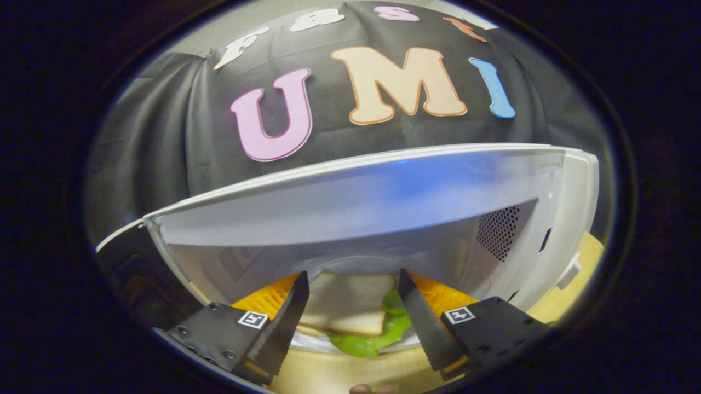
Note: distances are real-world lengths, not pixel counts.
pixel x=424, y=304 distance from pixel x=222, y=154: 25.4 inches.
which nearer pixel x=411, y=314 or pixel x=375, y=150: Pixel x=411, y=314.
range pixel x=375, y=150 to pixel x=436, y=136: 7.2 inches.
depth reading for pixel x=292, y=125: 16.7 inches.
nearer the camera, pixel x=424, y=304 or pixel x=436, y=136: Pixel x=424, y=304.
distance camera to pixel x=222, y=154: 17.6 inches.
